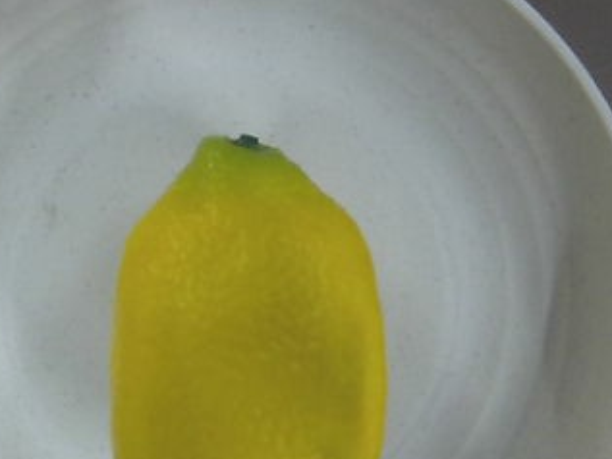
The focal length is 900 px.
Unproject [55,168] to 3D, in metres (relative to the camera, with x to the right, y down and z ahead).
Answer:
(-0.063, -0.015, 0.220)

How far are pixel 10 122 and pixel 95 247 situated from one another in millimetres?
38

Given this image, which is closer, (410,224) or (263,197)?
(263,197)

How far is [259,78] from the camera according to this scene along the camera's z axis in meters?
0.223

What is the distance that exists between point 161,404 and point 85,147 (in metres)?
0.078

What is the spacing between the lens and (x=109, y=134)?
220 mm

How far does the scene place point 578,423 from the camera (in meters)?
0.230

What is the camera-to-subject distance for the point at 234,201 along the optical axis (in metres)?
0.176

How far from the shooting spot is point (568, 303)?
231mm

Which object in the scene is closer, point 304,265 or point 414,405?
point 304,265

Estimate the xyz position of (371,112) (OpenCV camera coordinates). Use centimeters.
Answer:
(1.6, -2.9, 22.7)

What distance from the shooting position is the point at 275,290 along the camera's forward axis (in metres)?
0.171

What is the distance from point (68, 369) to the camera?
0.745 ft

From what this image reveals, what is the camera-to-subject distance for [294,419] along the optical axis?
0.170 metres

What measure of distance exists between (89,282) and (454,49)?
107 mm

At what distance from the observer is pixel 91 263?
0.736 feet

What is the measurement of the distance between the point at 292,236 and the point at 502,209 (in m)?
0.077

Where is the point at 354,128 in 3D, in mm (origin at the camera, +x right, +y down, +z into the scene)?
(12, -25, 227)

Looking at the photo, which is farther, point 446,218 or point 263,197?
point 446,218

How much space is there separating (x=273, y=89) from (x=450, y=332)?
77 millimetres

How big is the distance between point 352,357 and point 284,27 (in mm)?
88
